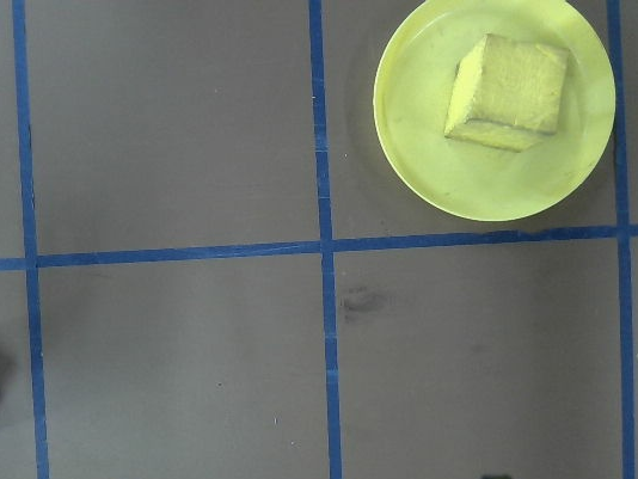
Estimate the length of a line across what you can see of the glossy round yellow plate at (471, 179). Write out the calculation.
Actual size ~ 18.3 cm
Edges: (374, 110), (614, 110)
Apparent size = 614 - 374 = 240 px
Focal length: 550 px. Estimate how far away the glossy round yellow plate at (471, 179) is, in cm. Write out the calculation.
Depth = focal length * actual size / apparent size = 550 * 18.3 / 240 = 41.9 cm
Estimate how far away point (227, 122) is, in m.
0.443
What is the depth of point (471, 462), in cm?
44.9
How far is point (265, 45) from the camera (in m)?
0.439
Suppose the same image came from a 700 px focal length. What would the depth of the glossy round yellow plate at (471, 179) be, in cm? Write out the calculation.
Depth = focal length * actual size / apparent size = 700 * 18.3 / 240 = 53.4 cm
